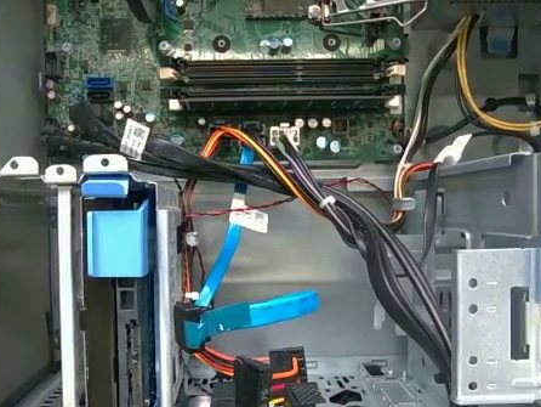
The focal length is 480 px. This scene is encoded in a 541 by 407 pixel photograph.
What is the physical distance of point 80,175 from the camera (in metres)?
0.184

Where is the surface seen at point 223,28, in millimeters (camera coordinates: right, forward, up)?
(-32, 329, 119)

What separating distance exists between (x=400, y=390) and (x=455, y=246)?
11.1 centimetres

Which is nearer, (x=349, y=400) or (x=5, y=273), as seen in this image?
(x=5, y=273)

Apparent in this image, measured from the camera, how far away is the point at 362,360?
351mm

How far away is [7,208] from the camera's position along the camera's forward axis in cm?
26.5

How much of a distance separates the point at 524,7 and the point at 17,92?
317mm

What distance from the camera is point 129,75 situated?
322 millimetres

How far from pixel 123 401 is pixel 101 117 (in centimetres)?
19.0

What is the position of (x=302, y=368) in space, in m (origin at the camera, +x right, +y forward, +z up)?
(0.013, 0.199, -0.068)

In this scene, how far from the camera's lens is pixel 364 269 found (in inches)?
13.87

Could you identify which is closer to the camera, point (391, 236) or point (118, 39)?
point (391, 236)

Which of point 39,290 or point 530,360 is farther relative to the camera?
point 39,290

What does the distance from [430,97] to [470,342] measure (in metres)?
0.195

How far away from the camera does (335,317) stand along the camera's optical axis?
351 millimetres

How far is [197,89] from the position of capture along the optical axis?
0.320 meters

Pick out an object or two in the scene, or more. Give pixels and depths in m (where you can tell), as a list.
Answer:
- drive cage (16,287): 0.271 m
- blue data cable (252,314)
- black power plug (254,390): 0.162 m
- disk (132,348): 0.189 m

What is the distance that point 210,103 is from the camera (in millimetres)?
308
